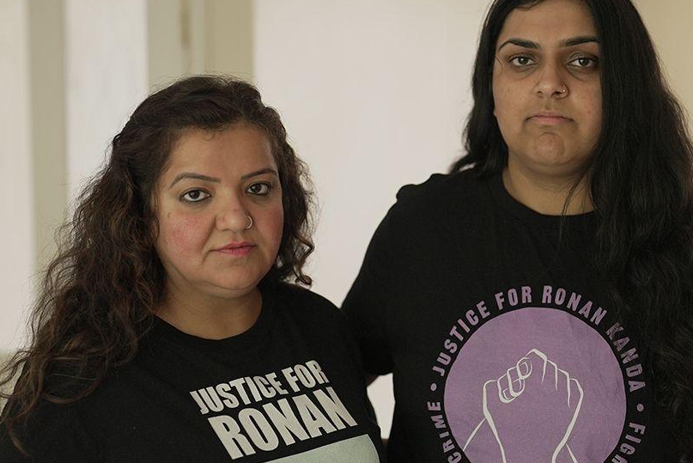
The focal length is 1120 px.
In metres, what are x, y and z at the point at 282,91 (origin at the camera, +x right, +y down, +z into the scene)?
(-0.19, -0.41, 3.32)

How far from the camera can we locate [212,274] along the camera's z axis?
1424 millimetres

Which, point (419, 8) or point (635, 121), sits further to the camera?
point (419, 8)

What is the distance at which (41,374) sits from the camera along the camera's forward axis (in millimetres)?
1348

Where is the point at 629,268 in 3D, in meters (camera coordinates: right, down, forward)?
(0.39, 0.05, 1.53)

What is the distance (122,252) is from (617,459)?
717mm

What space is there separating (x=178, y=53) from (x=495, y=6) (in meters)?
1.82

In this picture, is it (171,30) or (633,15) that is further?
(171,30)

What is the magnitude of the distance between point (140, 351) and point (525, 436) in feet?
1.75

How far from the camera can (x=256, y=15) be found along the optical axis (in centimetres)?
317

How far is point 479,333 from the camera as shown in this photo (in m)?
1.56

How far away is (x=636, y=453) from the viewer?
151cm

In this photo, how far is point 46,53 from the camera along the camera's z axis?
3.40 m

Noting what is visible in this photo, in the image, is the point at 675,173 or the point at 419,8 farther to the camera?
the point at 419,8

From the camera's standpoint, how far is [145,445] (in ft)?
4.43

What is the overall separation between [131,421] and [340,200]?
232 centimetres

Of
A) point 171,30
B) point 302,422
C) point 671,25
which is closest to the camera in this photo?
point 302,422

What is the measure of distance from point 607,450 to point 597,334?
0.16 metres

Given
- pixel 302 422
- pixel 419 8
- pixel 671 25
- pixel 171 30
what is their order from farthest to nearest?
pixel 671 25 > pixel 419 8 > pixel 171 30 > pixel 302 422

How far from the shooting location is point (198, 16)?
3.25m

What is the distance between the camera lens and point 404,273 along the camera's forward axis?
65.5 inches

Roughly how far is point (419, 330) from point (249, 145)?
1.25 feet

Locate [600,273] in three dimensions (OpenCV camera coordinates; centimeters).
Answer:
(35, 6, 154)
